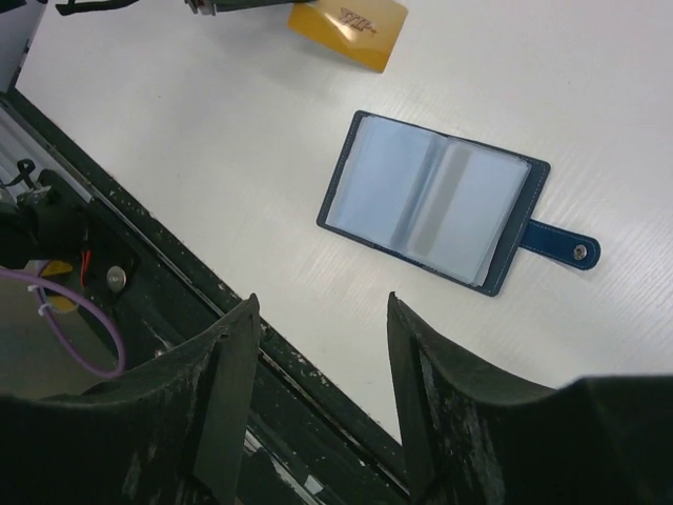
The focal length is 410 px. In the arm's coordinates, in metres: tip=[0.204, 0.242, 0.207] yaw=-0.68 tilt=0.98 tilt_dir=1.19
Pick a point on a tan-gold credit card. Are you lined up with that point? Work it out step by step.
Tan-gold credit card: at (361, 28)
Where the gripper would land, going straight down: (430, 288)
Gap right in the image: about -0.049 m
Gap up in the image: about 0.215 m
Image right, in the arm's axes = (cos(yaw), sin(yaw)) = (cos(-0.68), sin(-0.68)) = (0.778, -0.629)
Image up, in the arm's axes = (-sin(yaw), cos(yaw)) = (0.629, 0.778)
Move = gap right * image right + gap up * image up = -0.049 * (0.778, -0.629) + 0.215 * (0.629, 0.778) = (0.097, 0.198) m
Goal = tip + move = (0.204, 0.242) + (0.097, 0.198) = (0.301, 0.440) m
Length of the move = sqrt(0.097^2 + 0.198^2) = 0.220 m
Lined up (within 0.02 m)? 0.220 >= 0.02, so no
